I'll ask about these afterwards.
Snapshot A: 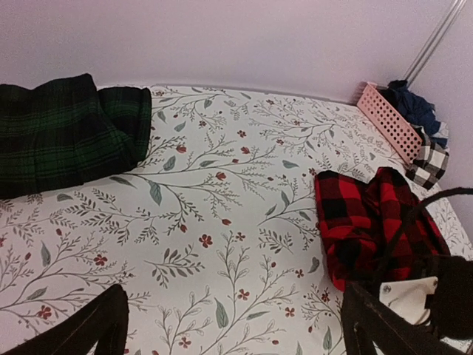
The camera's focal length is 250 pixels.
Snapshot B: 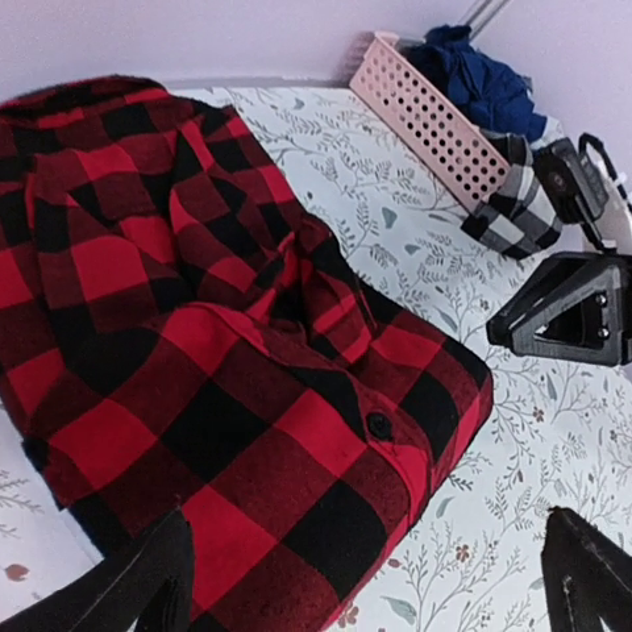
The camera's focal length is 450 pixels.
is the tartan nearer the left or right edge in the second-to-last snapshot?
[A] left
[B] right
[A]
